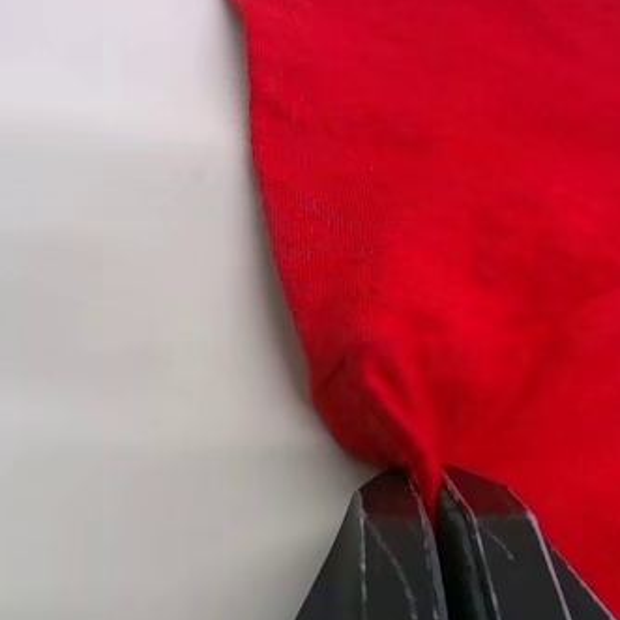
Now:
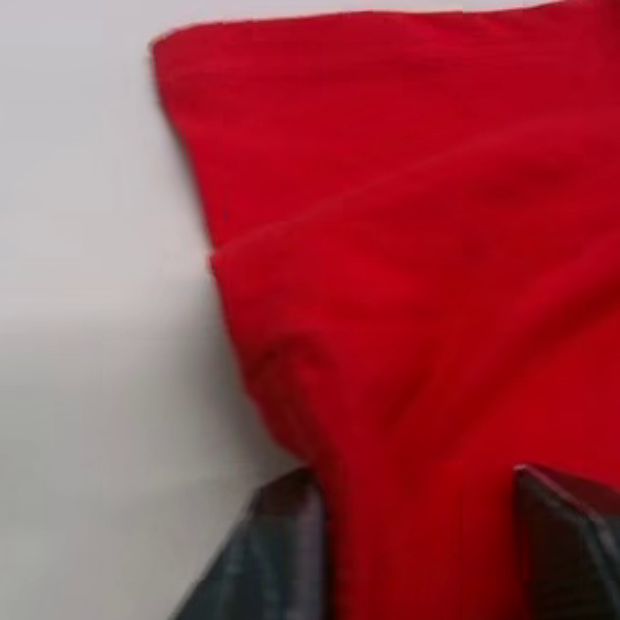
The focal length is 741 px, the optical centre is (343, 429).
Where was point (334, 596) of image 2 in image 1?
on the gripper
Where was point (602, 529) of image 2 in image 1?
on the gripper
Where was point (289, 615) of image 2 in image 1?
on the gripper
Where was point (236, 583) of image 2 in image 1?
on the gripper
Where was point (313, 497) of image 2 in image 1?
on the gripper
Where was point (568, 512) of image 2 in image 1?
on the gripper
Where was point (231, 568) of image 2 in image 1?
on the gripper
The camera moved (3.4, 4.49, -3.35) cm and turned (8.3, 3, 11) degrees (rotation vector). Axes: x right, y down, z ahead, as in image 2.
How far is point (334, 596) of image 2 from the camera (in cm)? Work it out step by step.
Same point in image 1: it moves with the camera, so can't triangulate
Depth ≈ 8.0 cm
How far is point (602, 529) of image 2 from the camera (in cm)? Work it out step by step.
Same point in image 1: it moves with the camera, so can't triangulate
Depth ≈ 7.2 cm
